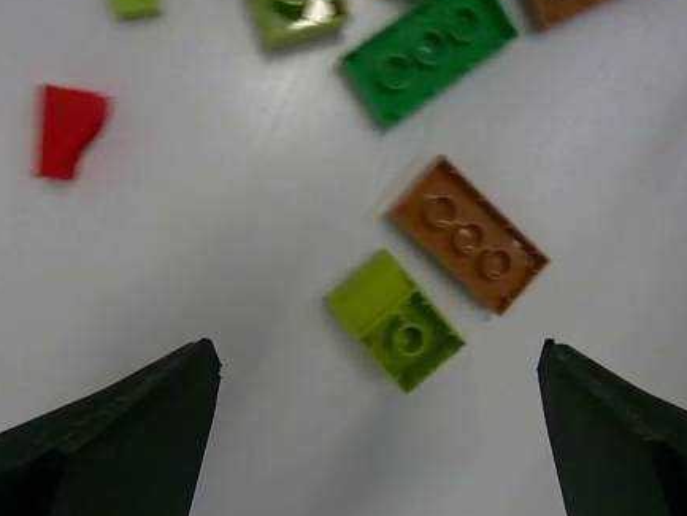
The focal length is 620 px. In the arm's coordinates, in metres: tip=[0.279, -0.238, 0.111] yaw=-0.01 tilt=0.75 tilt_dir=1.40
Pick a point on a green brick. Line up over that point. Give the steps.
Green brick: pixel (378, 304)
Where the gripper would land: (348, 298)
Offset right in the picture ~ 0.011 m
Offset up in the picture ~ -0.002 m
Picture right, in the arm's axes = (cos(yaw), sin(yaw)) = (cos(-0.01), sin(-0.01)) = (1.000, -0.010)
Picture up, in the arm's axes = (-sin(yaw), cos(yaw)) = (0.010, 1.000)
Move = offset right * picture right + offset up * picture up = 0.011 * (1.000, -0.010) + (-0.002) * (0.010, 1.000) = (0.011, -0.002) m
New position = tip + move = (0.279, -0.238) + (0.011, -0.002) = (0.290, -0.240) m
Distance to move = sqrt(0.011**2 + (-0.002)**2) = 0.011 m
Lined up already (within 0.02 m)? 0.011 < 0.02, so yes
